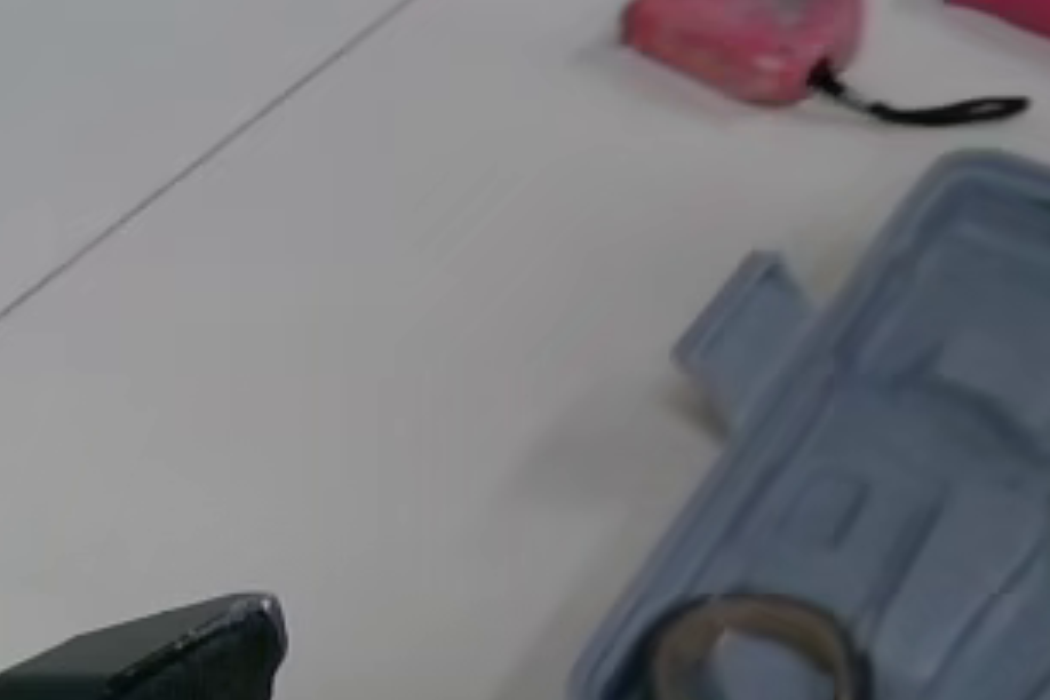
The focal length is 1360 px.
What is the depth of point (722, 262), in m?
0.337
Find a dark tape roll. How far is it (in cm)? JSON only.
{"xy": [687, 633], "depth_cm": 25.7}
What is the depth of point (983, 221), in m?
0.335
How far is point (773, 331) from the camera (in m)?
0.293
